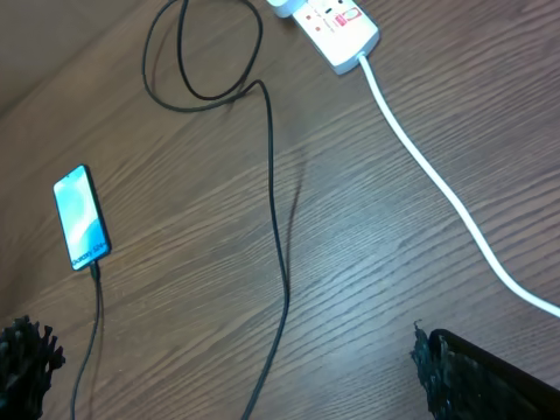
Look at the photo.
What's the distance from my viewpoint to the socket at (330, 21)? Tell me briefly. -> Depth: 46.2 centimetres.
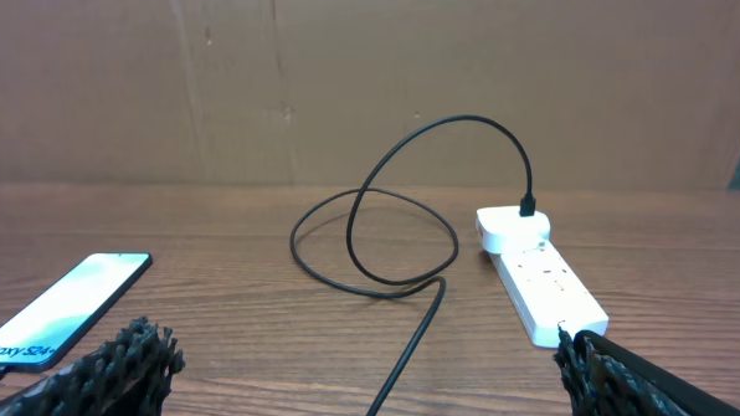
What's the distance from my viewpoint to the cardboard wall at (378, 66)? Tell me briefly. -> Depth: 55.9 centimetres.
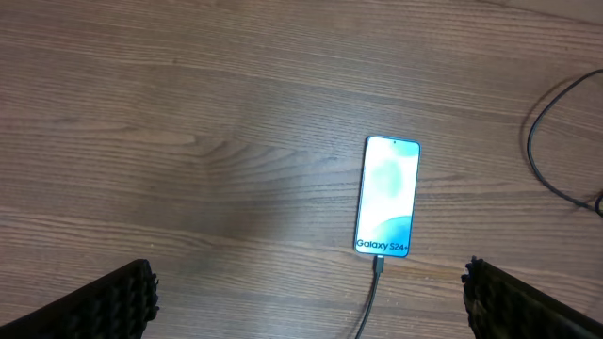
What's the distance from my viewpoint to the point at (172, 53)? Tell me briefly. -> Depth: 39.4 centimetres.
